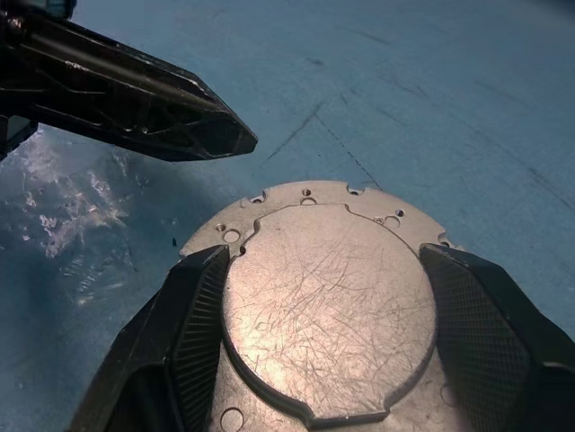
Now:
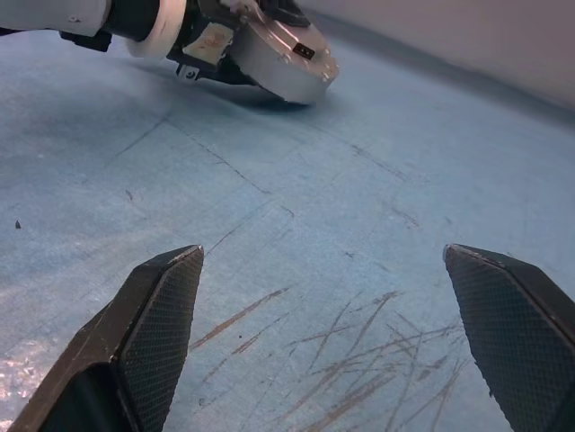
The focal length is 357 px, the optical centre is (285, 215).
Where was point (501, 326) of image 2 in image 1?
on the gripper
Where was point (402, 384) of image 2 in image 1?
out of view
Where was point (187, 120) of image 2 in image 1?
[336, 116]
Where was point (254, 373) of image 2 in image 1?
out of view
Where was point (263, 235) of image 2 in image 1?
hidden
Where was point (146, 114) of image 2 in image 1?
[295, 107]
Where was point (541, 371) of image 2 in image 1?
on the gripper
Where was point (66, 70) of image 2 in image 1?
[218, 43]
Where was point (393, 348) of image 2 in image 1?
out of view
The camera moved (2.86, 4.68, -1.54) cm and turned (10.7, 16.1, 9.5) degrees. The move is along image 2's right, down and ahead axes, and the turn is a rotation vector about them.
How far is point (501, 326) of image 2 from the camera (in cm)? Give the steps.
Same point in image 1: it moves with the camera, so can't triangulate
Depth by eye ≈ 7.7 cm
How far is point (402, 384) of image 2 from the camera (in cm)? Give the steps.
Same point in image 1: out of view, so can't triangulate
Depth by eye ≈ 12.6 cm
